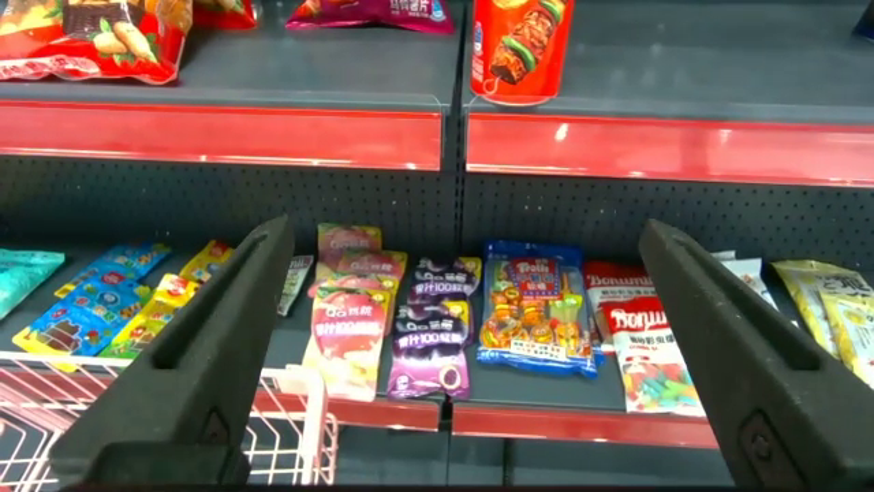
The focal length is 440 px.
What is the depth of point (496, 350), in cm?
60.4
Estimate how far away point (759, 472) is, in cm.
8.2
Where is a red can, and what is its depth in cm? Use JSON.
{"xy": [520, 26], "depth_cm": 27.2}
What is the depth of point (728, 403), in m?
0.091
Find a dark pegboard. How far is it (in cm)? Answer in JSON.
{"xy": [779, 223], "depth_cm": 72.0}
